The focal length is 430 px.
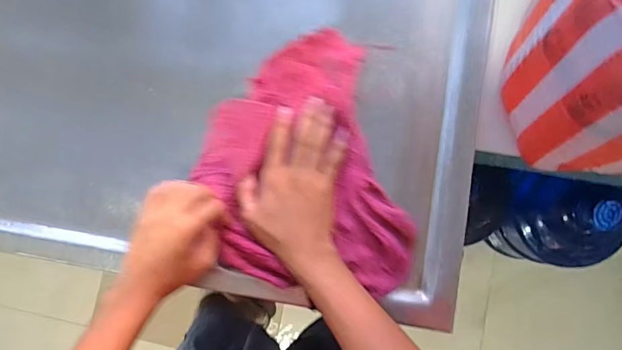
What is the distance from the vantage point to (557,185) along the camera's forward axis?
881 millimetres

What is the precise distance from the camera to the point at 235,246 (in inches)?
18.76

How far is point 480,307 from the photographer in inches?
50.38

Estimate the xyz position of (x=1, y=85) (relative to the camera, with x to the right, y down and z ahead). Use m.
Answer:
(-0.387, -0.112, 0.542)

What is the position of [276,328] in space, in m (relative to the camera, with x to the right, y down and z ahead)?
(-0.103, 0.457, 1.292)

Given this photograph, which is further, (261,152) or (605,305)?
(605,305)

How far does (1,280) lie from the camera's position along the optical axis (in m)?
1.296

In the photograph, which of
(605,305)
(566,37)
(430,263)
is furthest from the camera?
(605,305)

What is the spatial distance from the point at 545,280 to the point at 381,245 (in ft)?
3.396

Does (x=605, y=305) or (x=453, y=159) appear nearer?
(x=453, y=159)

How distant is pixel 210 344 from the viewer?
0.639m

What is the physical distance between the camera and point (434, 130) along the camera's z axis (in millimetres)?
488

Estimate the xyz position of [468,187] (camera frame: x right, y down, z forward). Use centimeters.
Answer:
(17.1, 1.3, 47.0)

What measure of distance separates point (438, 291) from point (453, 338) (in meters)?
0.959

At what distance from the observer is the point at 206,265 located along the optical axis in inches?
17.97

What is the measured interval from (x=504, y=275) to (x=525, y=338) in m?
0.217

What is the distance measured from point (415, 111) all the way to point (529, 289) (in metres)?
1.020

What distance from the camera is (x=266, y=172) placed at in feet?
1.579

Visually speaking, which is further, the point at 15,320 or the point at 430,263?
the point at 15,320

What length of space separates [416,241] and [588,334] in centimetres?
112.3

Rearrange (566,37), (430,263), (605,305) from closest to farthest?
(566,37)
(430,263)
(605,305)

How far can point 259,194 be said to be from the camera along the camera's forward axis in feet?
1.583

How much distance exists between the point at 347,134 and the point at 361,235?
0.375 ft
